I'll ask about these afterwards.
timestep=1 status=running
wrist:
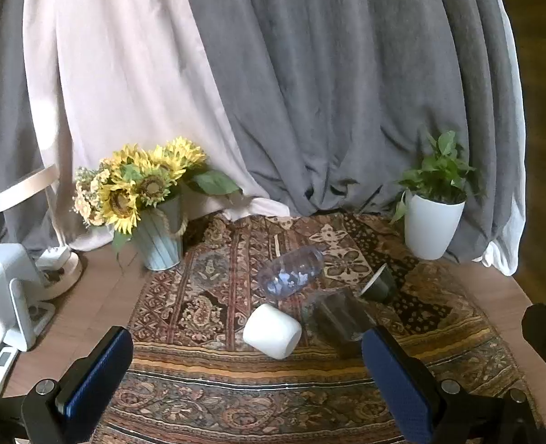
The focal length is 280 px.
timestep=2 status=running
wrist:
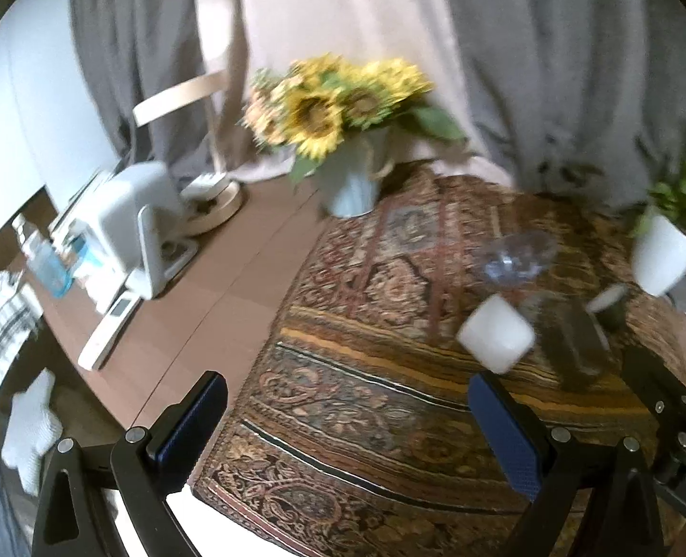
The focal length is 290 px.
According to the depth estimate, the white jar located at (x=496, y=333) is 25.3 centimeters from the camera.
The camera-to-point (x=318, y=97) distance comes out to 30.3 centimeters.
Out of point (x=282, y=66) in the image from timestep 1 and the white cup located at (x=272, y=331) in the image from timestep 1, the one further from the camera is point (x=282, y=66) in the image from timestep 1.
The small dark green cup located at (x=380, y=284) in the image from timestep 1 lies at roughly 44.1 centimeters from the camera.
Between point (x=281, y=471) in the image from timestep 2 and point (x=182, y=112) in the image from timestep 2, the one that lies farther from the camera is point (x=182, y=112) in the image from timestep 2.
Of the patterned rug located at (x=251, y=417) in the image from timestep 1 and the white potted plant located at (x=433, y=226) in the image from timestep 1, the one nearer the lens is the patterned rug.
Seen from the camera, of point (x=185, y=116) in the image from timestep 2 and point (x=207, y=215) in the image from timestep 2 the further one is point (x=185, y=116) in the image from timestep 2.
